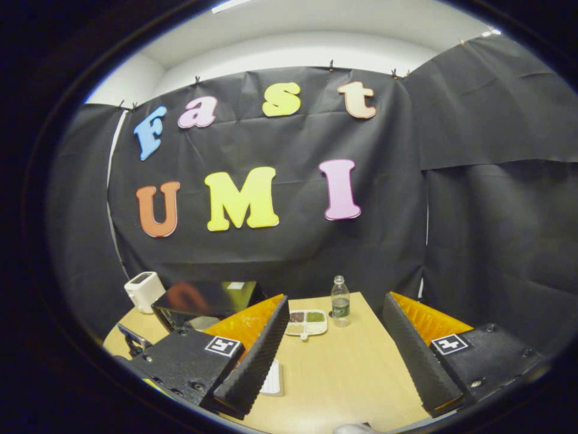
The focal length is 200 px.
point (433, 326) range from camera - 71 mm
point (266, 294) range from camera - 889 mm
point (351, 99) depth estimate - 820 mm
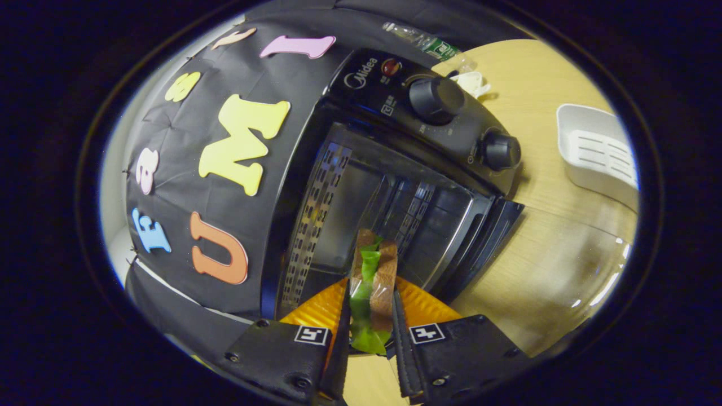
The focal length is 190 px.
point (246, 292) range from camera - 610 mm
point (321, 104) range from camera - 79 mm
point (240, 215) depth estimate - 528 mm
